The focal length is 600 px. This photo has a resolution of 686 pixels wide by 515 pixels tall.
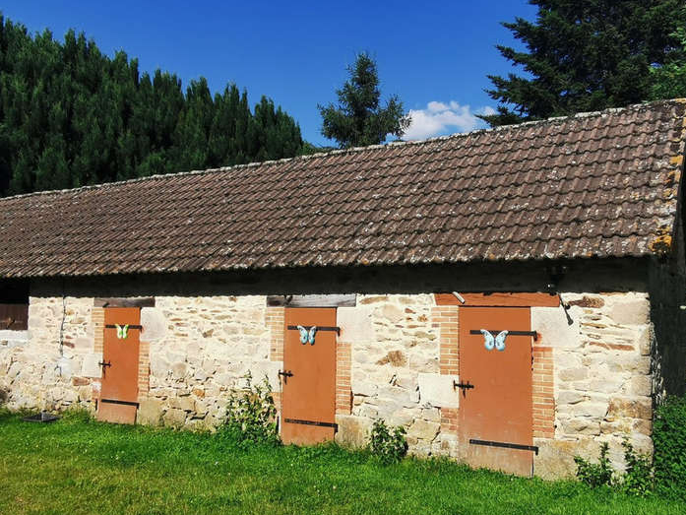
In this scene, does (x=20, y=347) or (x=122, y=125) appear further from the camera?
(x=122, y=125)

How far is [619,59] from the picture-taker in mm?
20528

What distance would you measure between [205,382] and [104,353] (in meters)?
2.55

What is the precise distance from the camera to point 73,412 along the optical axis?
1202cm

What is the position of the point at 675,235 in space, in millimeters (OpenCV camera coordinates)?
(4545, -296, 8017)

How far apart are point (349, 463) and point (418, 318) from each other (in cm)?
219

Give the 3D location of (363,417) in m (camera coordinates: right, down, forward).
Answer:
(0.31, 2.33, 8.82)

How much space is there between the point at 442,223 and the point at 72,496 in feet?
19.3

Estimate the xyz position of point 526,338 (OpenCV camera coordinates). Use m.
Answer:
(2.35, 1.03, 7.62)

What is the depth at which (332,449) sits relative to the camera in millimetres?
8819

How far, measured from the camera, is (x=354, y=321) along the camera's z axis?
9.03 m

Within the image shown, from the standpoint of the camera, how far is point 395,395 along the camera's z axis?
855cm

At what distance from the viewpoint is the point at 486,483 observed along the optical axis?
716 cm

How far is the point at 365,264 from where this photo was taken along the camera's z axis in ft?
28.2

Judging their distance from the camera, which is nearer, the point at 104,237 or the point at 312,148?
the point at 104,237

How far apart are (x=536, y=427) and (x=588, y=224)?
8.72 feet

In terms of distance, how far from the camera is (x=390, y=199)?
10083 mm

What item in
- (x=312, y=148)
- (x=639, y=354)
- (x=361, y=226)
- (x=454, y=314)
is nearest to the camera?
(x=639, y=354)

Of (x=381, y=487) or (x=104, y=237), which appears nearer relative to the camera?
(x=381, y=487)

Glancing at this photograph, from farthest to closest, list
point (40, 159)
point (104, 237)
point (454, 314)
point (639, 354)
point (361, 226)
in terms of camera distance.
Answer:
point (40, 159), point (104, 237), point (361, 226), point (454, 314), point (639, 354)

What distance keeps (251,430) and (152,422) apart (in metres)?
2.35

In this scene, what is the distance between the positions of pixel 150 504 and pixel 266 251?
14.2 ft

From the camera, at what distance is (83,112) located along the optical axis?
862 inches
